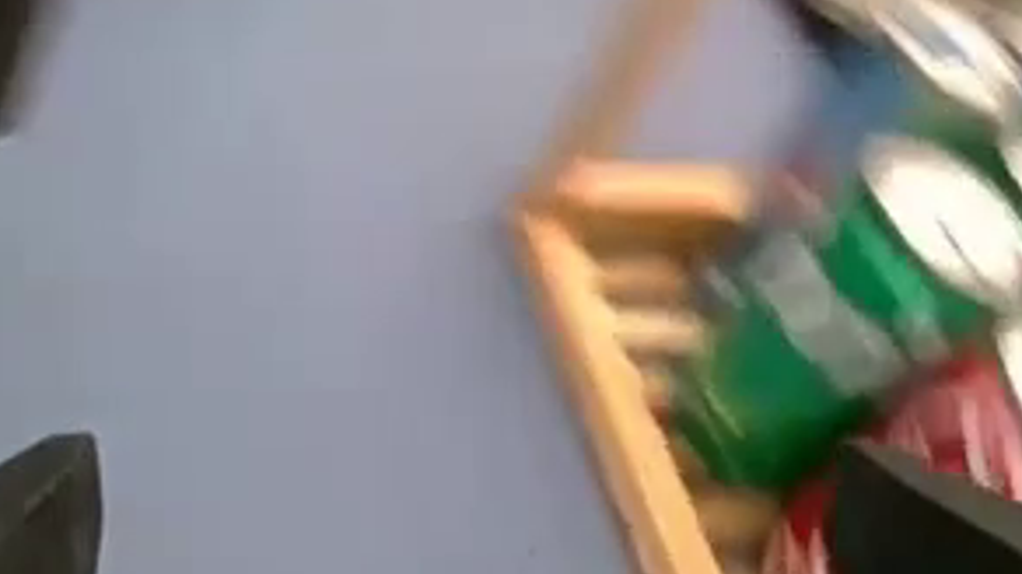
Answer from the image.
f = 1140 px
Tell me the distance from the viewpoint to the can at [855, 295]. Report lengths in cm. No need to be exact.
The range from the camera to the can at [855, 295] is 33 cm.
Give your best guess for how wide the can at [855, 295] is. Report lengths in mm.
Width-wise, the can at [855, 295] comes in at 56 mm.
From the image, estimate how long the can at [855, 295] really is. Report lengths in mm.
The real-world length of the can at [855, 295] comes to approximately 123 mm.
